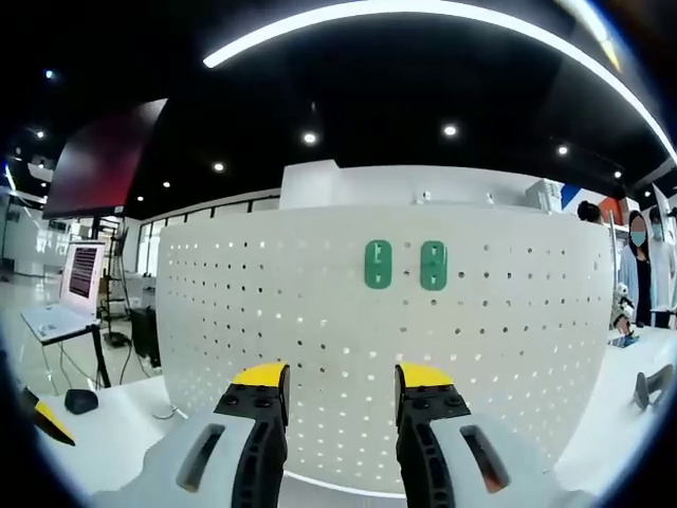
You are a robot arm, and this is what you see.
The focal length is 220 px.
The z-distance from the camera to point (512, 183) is 2.212 metres.
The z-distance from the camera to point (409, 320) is 0.191 metres.
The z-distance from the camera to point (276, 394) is 0.074 metres.
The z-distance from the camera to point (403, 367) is 0.095 metres.
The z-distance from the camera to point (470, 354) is 0.172 metres.
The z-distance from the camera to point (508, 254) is 0.169 metres.
